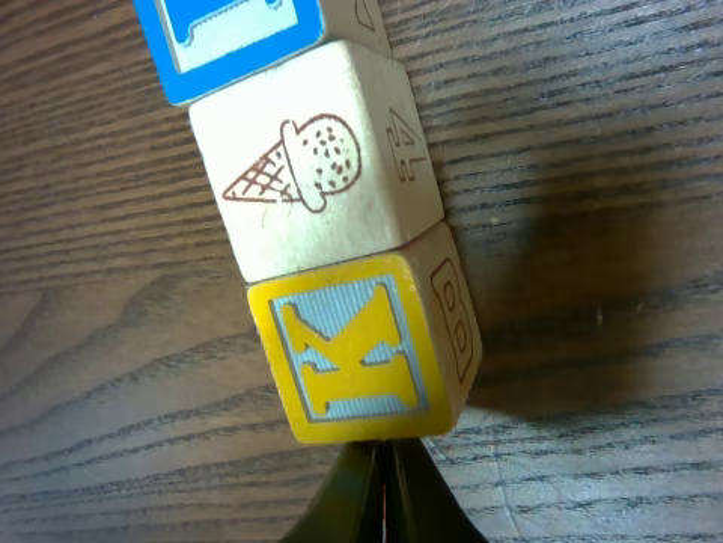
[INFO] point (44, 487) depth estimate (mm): 174
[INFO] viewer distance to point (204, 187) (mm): 119
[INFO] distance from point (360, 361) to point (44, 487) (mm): 159
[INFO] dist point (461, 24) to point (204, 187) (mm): 69
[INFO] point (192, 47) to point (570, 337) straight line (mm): 86
